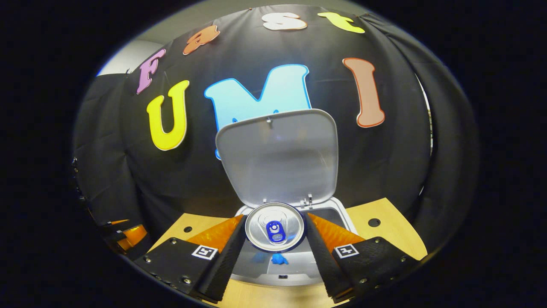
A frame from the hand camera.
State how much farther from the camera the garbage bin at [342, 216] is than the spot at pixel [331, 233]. 10 centimeters
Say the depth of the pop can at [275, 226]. 12 centimeters
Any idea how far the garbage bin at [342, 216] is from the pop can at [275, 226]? 14 centimeters
